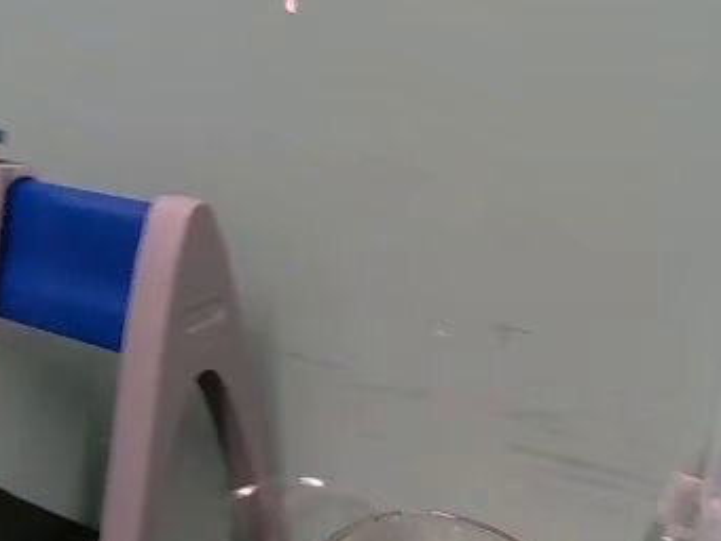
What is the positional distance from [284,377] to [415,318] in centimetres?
9.5

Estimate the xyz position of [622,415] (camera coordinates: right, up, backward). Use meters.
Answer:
(0.120, -0.067, -0.375)

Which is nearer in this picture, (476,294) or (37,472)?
(476,294)

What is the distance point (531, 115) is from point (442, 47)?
0.169 ft

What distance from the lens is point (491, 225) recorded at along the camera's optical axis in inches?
15.30

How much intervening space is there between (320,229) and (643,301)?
0.548 feet

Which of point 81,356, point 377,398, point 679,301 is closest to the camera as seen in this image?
point 679,301

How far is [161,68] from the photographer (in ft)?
1.53

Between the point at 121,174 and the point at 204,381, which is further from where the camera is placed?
the point at 121,174

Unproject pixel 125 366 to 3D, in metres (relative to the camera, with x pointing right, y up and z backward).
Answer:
(-0.103, -0.043, -0.365)

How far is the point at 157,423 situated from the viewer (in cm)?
36.3

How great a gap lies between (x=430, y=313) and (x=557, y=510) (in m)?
0.12

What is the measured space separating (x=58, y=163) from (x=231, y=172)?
5.28 inches

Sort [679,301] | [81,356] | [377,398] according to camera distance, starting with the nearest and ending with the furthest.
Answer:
[679,301]
[377,398]
[81,356]

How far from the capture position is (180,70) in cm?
46.1

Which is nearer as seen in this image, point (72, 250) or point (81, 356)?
point (72, 250)

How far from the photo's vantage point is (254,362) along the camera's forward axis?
0.48 metres

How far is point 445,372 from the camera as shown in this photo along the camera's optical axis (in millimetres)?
418

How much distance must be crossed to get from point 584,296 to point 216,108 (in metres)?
0.22

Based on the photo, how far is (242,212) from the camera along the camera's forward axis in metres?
0.46

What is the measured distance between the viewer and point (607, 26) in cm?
34.5

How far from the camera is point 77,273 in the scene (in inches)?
15.35

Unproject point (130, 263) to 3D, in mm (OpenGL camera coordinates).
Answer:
(-103, 3, -376)
